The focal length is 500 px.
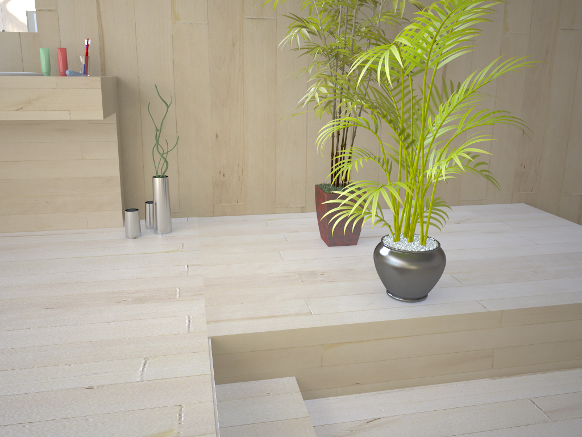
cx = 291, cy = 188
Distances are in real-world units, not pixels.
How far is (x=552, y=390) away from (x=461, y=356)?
13.0 inches

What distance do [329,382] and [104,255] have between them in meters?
1.17

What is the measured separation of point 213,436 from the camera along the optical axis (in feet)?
3.71

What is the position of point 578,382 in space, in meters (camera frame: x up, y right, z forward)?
(-0.69, 1.03, 1.80)

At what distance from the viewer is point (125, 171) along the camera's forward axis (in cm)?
272

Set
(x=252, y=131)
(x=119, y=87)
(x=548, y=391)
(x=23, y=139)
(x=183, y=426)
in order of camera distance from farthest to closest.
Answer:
(x=252, y=131)
(x=119, y=87)
(x=23, y=139)
(x=548, y=391)
(x=183, y=426)

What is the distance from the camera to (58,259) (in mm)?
2181

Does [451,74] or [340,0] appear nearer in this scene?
[340,0]

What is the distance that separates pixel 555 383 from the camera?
5.87 feet

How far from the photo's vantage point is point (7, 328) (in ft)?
5.23

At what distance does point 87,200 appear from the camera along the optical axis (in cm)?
258

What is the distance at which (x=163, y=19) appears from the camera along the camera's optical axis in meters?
2.59

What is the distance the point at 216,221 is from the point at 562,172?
2.25 metres

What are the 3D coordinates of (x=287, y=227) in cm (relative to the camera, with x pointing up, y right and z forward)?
(-21, -2, 268)

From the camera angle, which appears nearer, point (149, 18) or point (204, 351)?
point (204, 351)

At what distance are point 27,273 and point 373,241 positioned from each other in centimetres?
153

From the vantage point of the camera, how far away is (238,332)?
159cm

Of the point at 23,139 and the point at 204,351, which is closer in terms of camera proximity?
the point at 204,351

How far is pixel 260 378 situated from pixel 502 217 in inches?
74.8

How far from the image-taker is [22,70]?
2.51 metres

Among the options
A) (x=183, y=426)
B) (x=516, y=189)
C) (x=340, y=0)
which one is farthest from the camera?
(x=516, y=189)

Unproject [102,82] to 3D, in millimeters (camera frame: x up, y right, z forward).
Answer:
(447, -801, 2133)

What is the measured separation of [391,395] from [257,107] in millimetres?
1662
